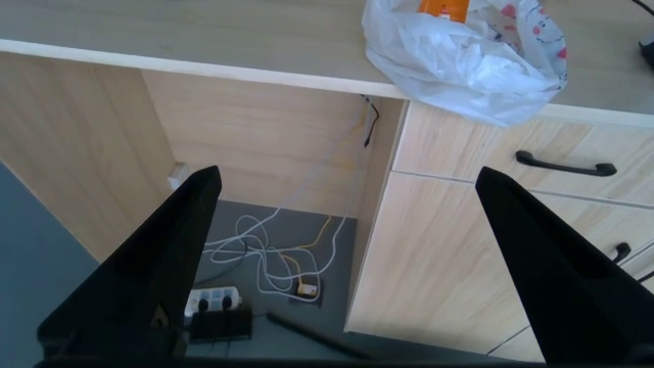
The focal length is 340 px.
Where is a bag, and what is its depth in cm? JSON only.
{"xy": [465, 46], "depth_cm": 32.1}
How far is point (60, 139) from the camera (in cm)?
77.7
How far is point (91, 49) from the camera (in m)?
0.434
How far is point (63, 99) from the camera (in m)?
0.764
